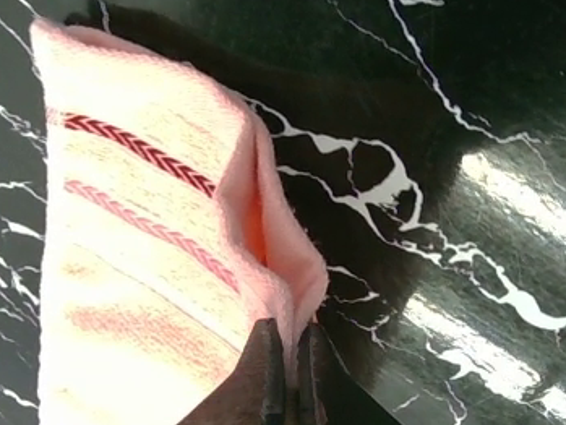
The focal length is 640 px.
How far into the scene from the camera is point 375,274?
0.657 feet

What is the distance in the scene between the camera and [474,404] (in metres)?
0.210

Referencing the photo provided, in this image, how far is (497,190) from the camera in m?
0.167

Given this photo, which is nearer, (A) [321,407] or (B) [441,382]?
(A) [321,407]

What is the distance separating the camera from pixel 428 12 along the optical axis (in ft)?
0.499

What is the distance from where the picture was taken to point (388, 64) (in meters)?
0.163

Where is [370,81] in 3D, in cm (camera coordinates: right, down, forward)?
(2.3, -3.4, 16.8)

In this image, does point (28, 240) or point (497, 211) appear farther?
point (28, 240)

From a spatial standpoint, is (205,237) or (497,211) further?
(205,237)

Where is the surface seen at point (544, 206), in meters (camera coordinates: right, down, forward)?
(0.068, -0.001, 0.163)

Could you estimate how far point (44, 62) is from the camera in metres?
0.201

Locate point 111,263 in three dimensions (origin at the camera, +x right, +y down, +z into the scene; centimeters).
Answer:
(-6.1, 1.8, 22.6)

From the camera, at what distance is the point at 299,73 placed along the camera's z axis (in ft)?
0.578

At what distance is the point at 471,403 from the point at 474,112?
10.4 centimetres

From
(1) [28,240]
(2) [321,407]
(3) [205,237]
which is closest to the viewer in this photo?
(2) [321,407]

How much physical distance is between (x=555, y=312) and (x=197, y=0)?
133 mm

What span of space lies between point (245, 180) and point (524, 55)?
0.238 ft

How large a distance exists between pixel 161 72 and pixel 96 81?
0.024 m

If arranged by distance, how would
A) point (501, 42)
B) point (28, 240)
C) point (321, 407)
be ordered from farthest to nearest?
1. point (28, 240)
2. point (501, 42)
3. point (321, 407)

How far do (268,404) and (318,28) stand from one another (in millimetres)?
107

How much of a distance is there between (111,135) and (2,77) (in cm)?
5.9

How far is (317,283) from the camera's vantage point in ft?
0.476

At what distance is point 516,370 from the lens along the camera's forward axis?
19.4 centimetres
